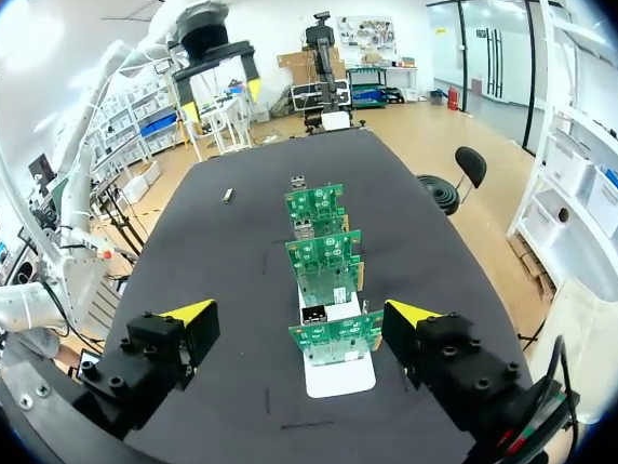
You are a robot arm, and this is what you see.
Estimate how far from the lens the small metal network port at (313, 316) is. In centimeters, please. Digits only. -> 13.7
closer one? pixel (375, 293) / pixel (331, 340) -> pixel (331, 340)
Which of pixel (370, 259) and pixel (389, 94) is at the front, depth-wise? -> pixel (370, 259)
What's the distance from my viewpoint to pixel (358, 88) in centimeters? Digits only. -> 297.4
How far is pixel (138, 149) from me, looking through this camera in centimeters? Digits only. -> 340.1
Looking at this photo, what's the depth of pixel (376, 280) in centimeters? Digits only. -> 31.9
